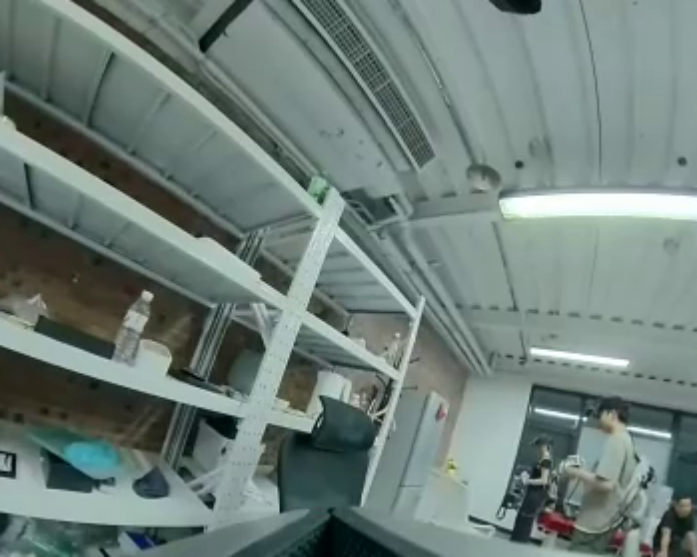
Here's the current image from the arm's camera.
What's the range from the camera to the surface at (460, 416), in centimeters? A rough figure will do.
427cm.

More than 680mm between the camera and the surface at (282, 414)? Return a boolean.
True

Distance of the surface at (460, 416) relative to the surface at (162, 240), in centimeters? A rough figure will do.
475cm.

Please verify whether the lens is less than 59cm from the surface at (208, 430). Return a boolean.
False

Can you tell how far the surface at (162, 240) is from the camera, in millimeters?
748mm.

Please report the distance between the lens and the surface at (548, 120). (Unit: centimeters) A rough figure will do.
148cm.

